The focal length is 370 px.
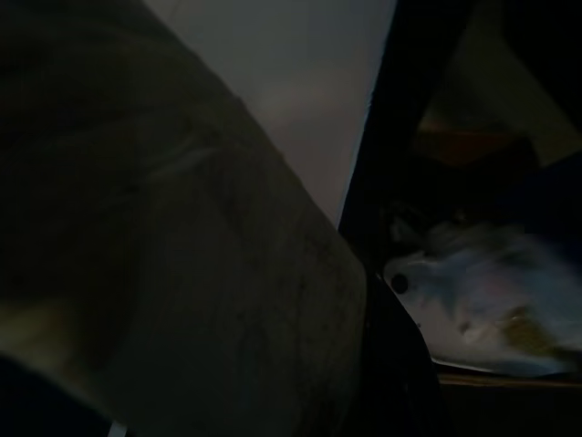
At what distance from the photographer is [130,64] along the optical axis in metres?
0.062

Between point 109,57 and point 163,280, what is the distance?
0.037m

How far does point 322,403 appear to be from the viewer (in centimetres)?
6.2

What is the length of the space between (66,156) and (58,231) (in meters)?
0.011

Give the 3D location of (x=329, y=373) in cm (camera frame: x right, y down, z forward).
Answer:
(0.7, 2.6, 6.3)

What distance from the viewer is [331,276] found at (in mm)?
66

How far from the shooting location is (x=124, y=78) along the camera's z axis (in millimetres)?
61

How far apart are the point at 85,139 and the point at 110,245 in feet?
0.055

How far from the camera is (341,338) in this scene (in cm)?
6.6

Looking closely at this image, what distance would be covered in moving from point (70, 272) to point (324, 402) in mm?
45

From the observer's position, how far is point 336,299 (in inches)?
2.59

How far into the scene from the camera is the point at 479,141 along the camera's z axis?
2.671 feet

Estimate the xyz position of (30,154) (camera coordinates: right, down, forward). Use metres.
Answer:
(-0.037, -0.009, 0.053)

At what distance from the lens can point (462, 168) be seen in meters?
0.858

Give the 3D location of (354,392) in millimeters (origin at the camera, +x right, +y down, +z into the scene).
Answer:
(11, 32, 68)

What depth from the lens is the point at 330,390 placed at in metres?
0.064

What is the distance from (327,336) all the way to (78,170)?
0.047 metres

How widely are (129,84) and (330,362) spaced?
0.058 m
